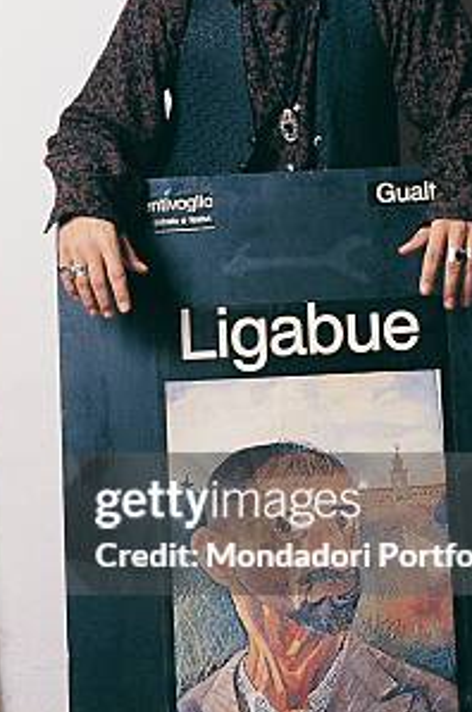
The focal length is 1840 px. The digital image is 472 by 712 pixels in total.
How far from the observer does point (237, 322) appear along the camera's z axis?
2634 millimetres

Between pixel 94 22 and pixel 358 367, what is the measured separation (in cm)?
95

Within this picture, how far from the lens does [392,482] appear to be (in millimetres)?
2640

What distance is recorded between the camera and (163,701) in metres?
2.66

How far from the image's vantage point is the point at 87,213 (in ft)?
8.59

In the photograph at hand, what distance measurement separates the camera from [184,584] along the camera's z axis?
2.67m

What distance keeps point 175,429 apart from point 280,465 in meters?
0.16

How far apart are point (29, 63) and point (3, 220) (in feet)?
0.93

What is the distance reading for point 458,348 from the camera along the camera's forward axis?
2634mm

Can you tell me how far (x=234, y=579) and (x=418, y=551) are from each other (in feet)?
0.87

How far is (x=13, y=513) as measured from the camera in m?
3.34

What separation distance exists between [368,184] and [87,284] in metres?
0.42

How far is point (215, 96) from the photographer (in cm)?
282

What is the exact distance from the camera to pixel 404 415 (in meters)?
2.63

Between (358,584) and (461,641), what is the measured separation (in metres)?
0.17

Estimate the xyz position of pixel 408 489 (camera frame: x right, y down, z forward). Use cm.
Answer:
(25, 19, 264)

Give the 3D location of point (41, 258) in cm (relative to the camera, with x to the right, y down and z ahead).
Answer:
(-35, -17, 328)

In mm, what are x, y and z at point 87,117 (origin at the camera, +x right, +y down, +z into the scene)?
(-228, -365, 2792)
